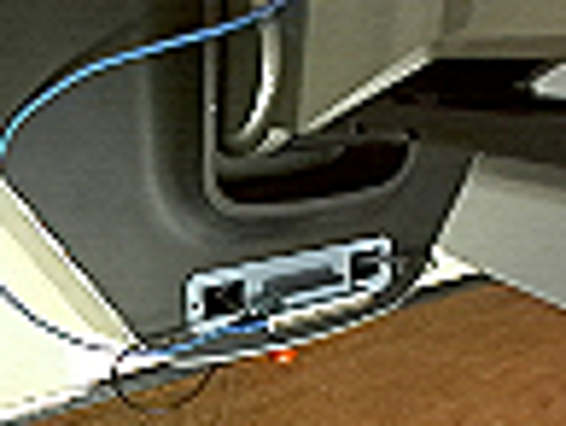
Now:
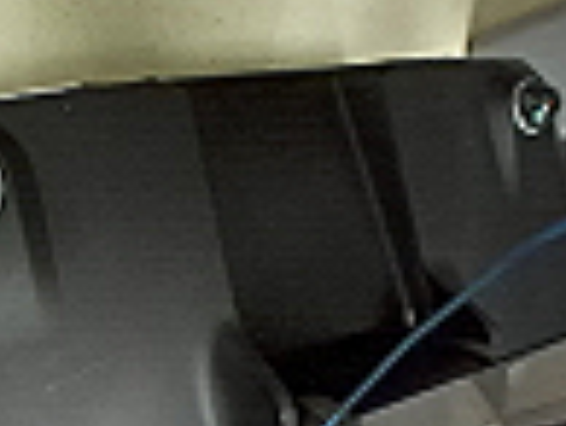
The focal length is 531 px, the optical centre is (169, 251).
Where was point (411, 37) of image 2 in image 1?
out of view
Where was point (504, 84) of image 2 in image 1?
out of view
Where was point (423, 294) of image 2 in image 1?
out of view
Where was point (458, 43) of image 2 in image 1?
out of view
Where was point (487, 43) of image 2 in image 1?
out of view
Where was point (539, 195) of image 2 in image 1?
out of view
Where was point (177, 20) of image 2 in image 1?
out of view
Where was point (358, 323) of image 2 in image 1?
out of view
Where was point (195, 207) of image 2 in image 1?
out of view
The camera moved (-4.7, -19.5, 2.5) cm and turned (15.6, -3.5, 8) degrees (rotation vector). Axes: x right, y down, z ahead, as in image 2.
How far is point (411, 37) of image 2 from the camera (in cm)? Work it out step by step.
In image 1: out of view, so can't triangulate
Estimated depth ≈ 86.4 cm
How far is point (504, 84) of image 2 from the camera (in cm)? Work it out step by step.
In image 1: out of view, so can't triangulate
Estimated depth ≈ 52.2 cm
